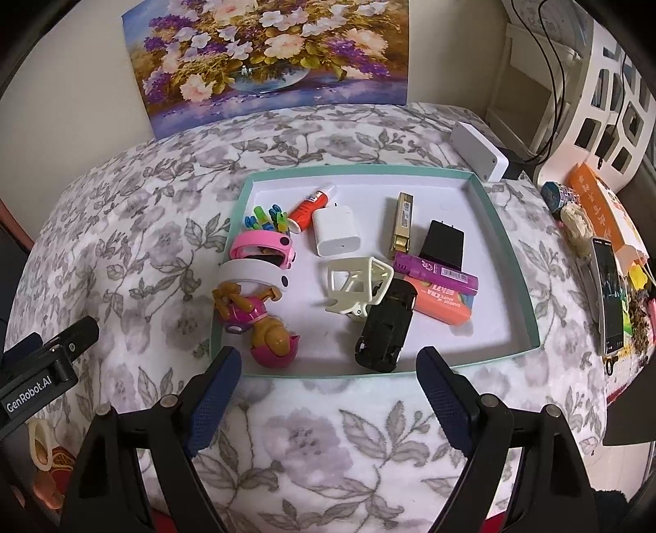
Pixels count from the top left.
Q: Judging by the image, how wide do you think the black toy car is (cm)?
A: 3.2 cm.
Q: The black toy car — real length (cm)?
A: 7.4 cm.
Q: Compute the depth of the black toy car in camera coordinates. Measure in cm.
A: 17.9 cm.
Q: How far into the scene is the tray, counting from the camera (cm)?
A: 20.1 cm.
